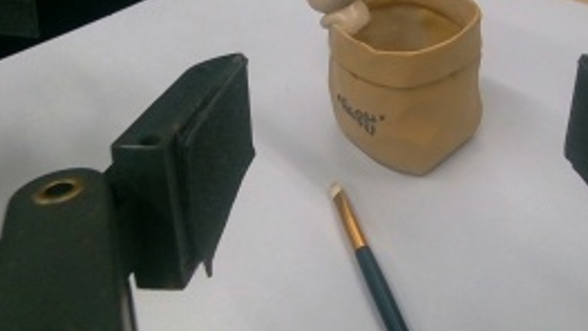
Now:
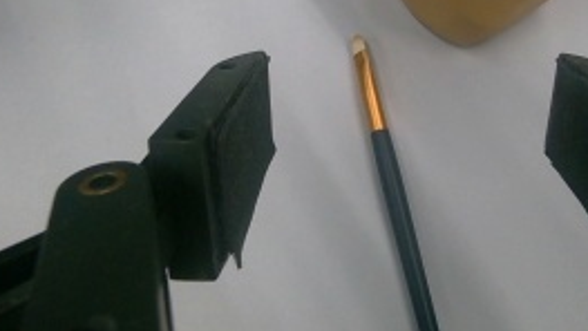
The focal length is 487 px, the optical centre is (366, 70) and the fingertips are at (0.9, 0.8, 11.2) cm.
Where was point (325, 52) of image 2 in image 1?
[309, 202]
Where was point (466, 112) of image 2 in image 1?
[434, 222]
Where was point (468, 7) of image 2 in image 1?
[410, 133]
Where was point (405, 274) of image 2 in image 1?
out of view
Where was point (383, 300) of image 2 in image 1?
out of view
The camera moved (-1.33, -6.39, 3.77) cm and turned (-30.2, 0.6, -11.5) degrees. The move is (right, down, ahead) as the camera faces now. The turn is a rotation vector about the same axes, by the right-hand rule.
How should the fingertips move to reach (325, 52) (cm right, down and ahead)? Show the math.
Same point in image 1: (309, 202)
Lens distortion: small
Corrected for the turn = (309, 202) rotated by (30.2, -0.6, 11.5) degrees = (304, -74)
Disparity in y = -74 - 52 = -126 px
Pixels from centre = -74 - 70 = -144 px
Depth = (focal length × move down - pixels from centre × move ahead) / disparity = (487 × (-6.39) - (-144) × 3.77) / (-126) = (-3111.93 - (-542.88)) / (-126) = -2569.05 / (-126) = 20.4 cm
Right of the camera = (x - centre x) × depth / focal length = (325 - 366) × 20.4 / 487 = -1.7 cm
Down from the camera = (y - centre y) × depth / focal length = (52 - 70) × 20.4 / 487 = -0.8 cm
Offset = (right, down, depth) - fingertips = (-1.7, -0.8, 20.4) - (0.9, 0.8, 11.2) = (-2.6, -1.6, 9.2) cm
Between the fingers? no
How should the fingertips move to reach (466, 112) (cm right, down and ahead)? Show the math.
Same point in image 1: (434, 222)
Lens distortion: small
Corrected for the turn = (434, 222) rotated by (30.2, -0.6, 11.5) degrees = (422, -30)
Disparity in y = -30 - 112 = -142 px
Pixels from centre = -30 - 70 = -100 px
Depth = (focal length × move down - pixels from centre × move ahead) / disparity = (487 × (-6.39) - (-100) × 3.77) / (-142) = (-3111.93 - (-377)) / (-142) = -2734.93 / (-142) = 19.3 cm
Right of the camera = (x - centre x) × depth / focal length = (466 - 366) × 19.3 / 487 = 4.0 cm
Down from the camera = (y - centre y) × depth / focal length = (112 - 70) × 19.3 / 487 = 1.7 cm
Offset = (right, down, depth) - fingertips = (4.0, 1.7, 19.3) - (0.9, 0.8, 11.2) = (3.1, 0.9, 8.1) cm
Between the fingers? no
